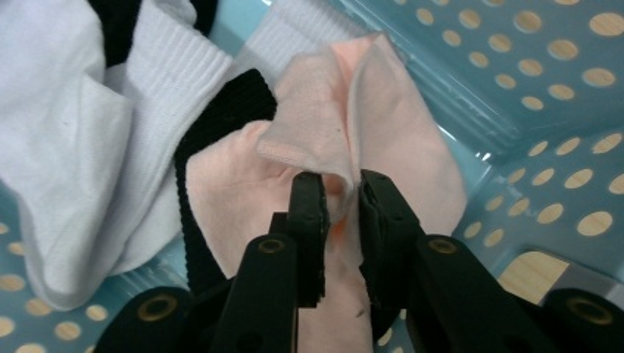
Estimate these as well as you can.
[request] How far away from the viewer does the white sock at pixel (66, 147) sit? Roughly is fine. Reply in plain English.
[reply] Roughly 0.13 meters from the viewpoint.
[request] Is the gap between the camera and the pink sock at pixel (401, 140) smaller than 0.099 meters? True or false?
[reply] False
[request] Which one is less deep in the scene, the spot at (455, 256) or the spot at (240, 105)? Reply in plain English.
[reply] That would be the spot at (455, 256).
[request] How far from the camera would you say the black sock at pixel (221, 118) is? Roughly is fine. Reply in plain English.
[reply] I'd estimate 0.13 meters.
